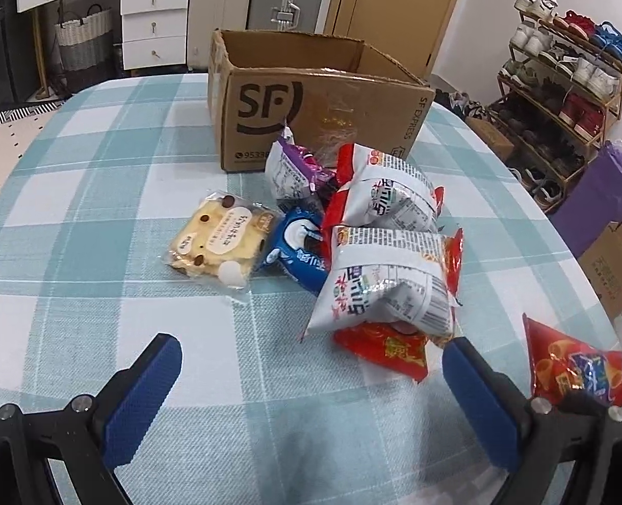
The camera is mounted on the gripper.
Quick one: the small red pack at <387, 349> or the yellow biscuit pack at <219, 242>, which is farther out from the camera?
Looks like the yellow biscuit pack.
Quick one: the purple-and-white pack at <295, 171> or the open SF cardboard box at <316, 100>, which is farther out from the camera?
Looks like the open SF cardboard box.
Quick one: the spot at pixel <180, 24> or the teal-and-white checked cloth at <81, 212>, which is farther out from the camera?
Looks like the spot at pixel <180, 24>.
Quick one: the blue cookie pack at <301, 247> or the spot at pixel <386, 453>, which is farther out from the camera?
Looks like the blue cookie pack at <301, 247>.
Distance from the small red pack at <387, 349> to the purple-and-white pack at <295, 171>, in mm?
About 129 millimetres apart.
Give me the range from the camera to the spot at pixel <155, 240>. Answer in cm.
Its depth is about 22.0 centimetres.
